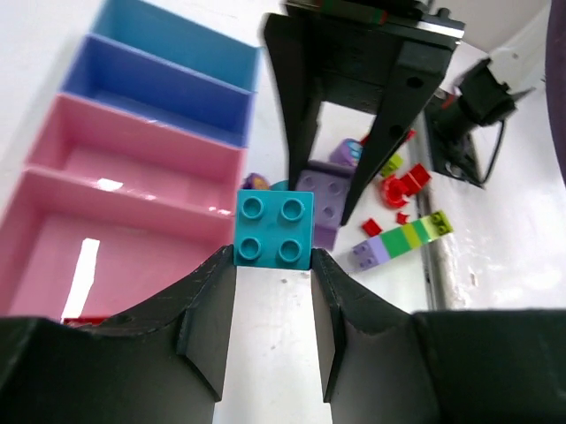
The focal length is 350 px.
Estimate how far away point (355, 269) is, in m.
0.429
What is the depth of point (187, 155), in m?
0.350
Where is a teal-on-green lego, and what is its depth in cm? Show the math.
Pixel: (274, 220)
Opposite edges: (235, 227), (312, 231)
Size in the image = √((312 − 235)² + (231 − 227)²) = 77 px
Real size ≈ 3.0 cm
Depth = focal length × real size / size in the image = 350 × 3.0 / 77 = 13.6 cm
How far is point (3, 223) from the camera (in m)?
0.238
